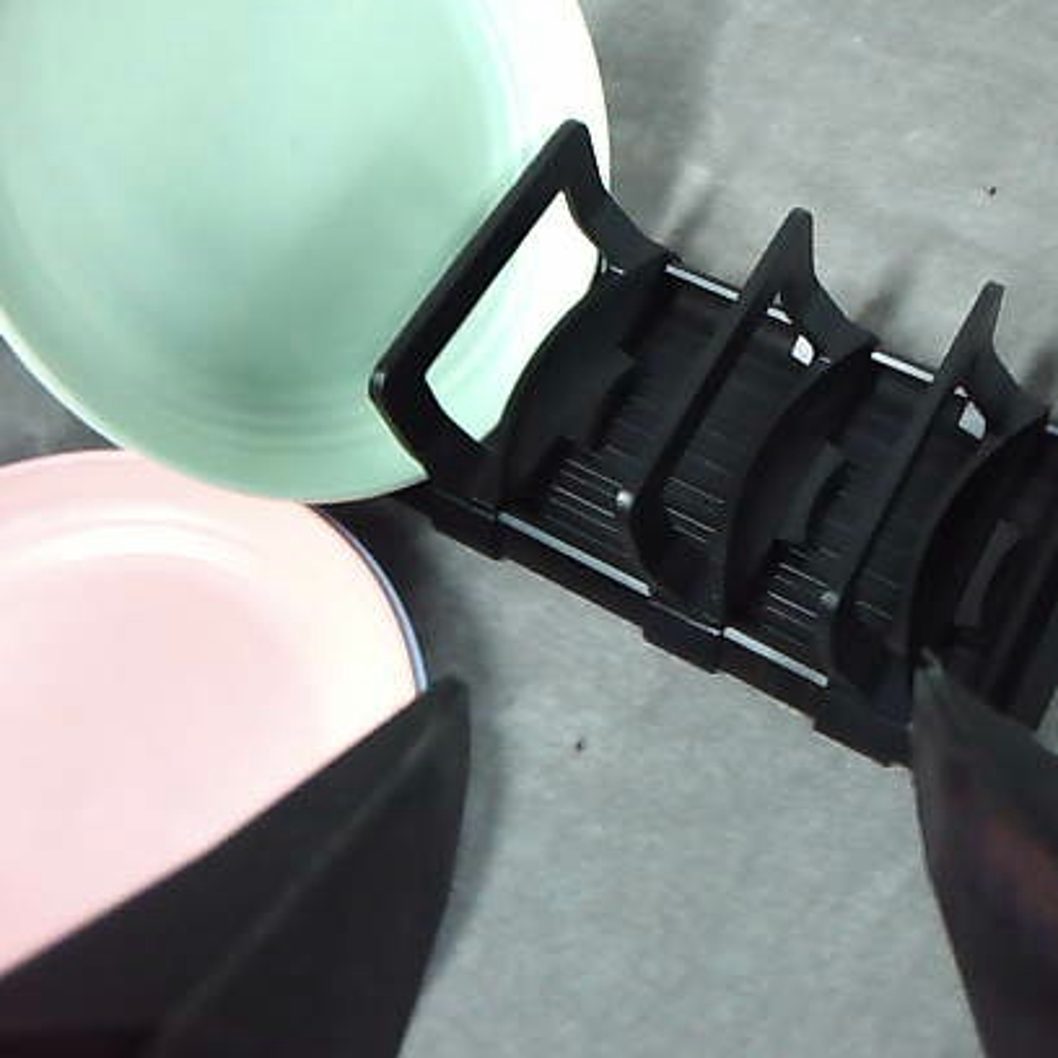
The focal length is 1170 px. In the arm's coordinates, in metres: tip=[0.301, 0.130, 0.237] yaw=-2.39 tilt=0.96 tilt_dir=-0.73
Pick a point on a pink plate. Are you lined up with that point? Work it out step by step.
Pink plate: at (102, 654)
Where the gripper would land if it went straight down: (782, 1004)
Gap right in the picture ≈ -0.198 m
Gap up in the picture ≈ 0.092 m
Picture right, in the arm's axes = (cos(yaw), sin(yaw)) = (cos(-2.39), sin(-2.39)) = (-0.731, -0.683)
Picture up, in the arm's axes = (-sin(yaw), cos(yaw)) = (0.683, -0.731)
Move = gap right · picture right + gap up · picture up = -0.198 · (-0.731, -0.683) + 0.092 · (0.683, -0.731) = (0.208, 0.068) m
New position = tip + move = (0.301, 0.130) + (0.208, 0.068) = (0.509, 0.198) m
Distance to move = √(0.208² + 0.068²) = 0.219 m
Lined up (within 0.02 m)? 0.219 ≥ 0.02, so no
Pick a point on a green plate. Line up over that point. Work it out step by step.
Green plate: at (245, 58)
Where the gripper would land if it went straight down: (782, 1004)
Gap right in the picture ≈ -0.133 m
Gap up in the picture ≈ 0.217 m
Picture right, in the arm's axes = (cos(yaw), sin(yaw)) = (cos(-2.39), sin(-2.39)) = (-0.731, -0.683)
Picture up, in the arm's axes = (-sin(yaw), cos(yaw)) = (0.683, -0.731)
Move = gap right · picture right + gap up · picture up = -0.133 · (-0.731, -0.683) + 0.217 · (0.683, -0.731) = (0.245, -0.068) m
New position = tip + move = (0.301, 0.130) + (0.245, -0.068) = (0.546, 0.062) m
Distance to move = √(0.245² + (-0.068)²) = 0.254 m
Lined up before the move (within 0.02 m)? 0.254 ≥ 0.02, so no
